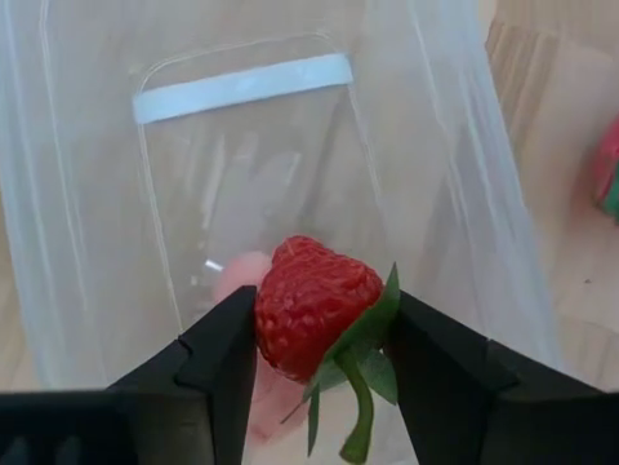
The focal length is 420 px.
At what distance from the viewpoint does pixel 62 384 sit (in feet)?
0.472

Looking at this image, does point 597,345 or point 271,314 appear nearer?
point 271,314

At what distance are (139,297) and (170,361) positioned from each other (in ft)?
0.298

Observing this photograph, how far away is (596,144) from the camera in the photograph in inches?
6.28

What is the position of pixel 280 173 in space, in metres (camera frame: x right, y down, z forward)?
(-0.011, -0.021, 0.153)

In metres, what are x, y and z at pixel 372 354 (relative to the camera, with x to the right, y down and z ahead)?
(0.014, 0.028, 0.095)

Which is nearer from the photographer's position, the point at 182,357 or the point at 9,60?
the point at 182,357

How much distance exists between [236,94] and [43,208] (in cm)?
8.3

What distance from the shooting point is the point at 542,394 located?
57mm

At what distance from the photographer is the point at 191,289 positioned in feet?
0.487

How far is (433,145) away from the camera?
15.7 cm

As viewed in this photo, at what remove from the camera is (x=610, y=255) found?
15.6cm

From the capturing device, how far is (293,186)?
0.502ft

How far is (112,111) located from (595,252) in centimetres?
18.5

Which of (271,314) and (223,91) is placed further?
(223,91)

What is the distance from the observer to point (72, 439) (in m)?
0.034

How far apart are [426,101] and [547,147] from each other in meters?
0.048
